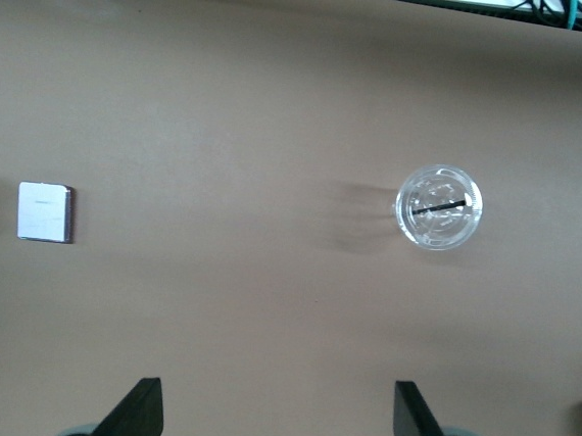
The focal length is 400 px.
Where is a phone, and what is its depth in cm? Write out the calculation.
Pixel: (44, 213)
Endpoints: (44, 241), (46, 182)
Apparent size = √((46 − 44)² + (241 − 182)²) = 59 px
Physical size ≈ 8.9 cm
Distance = focal length × physical size ÷ apparent size = 400 × 8.9 ÷ 59 = 60.3 cm
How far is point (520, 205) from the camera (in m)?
0.589
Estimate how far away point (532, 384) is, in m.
0.605
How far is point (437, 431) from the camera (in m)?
0.116
